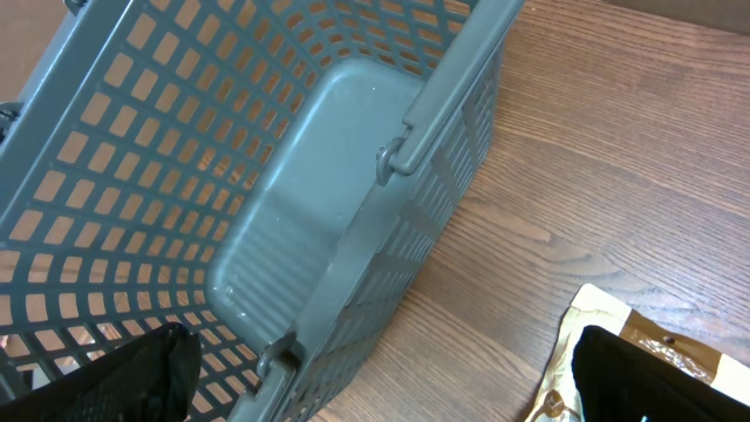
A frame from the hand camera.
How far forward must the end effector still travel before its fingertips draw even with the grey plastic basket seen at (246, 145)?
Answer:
Looking down the gripper's axis, the fingertips are behind the grey plastic basket by 35.6 centimeters.
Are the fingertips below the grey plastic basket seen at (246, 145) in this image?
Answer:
Yes.
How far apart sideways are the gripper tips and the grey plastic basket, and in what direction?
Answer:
The left-right offset of the grey plastic basket with respect to the end effector is 15.0 centimeters left.
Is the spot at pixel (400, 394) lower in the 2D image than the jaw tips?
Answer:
Yes.
